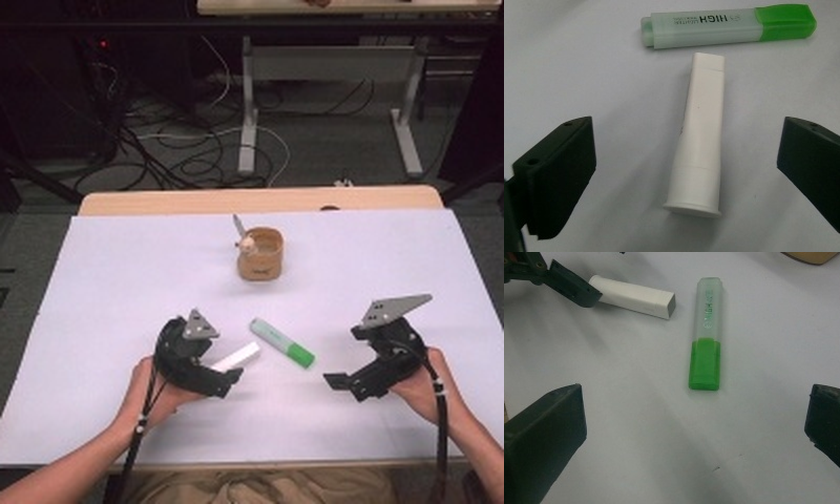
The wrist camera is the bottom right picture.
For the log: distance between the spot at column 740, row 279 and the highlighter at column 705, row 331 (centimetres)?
8.9 cm.

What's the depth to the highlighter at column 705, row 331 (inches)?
7.6 in.

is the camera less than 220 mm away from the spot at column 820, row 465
Yes.

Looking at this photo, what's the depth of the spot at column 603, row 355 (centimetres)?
21.4 cm.

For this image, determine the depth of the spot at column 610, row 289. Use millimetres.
224 mm.

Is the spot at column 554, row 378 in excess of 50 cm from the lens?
No.

